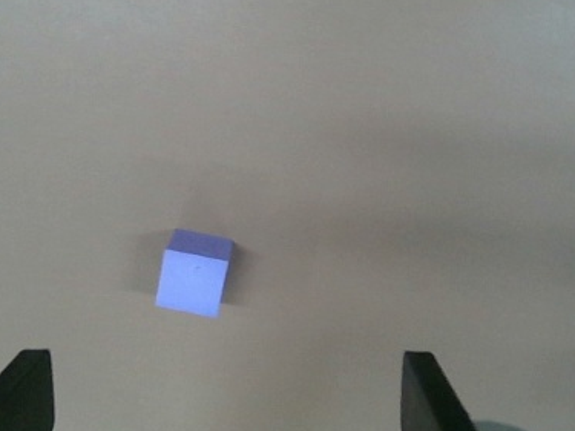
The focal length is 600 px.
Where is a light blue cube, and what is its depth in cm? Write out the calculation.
Location: (195, 258)
Opposite edges: (186, 312), (202, 234)
Span in the image = sqrt((202 - 186)**2 + (312 - 234)**2) = 80 px
True span ~ 7.8 cm
Distance = focal length * true span / span in the image = 600 * 7.8 / 80 = 58.5 cm
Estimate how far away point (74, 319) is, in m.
0.636
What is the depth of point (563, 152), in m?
0.593
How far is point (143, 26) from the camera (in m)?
0.575
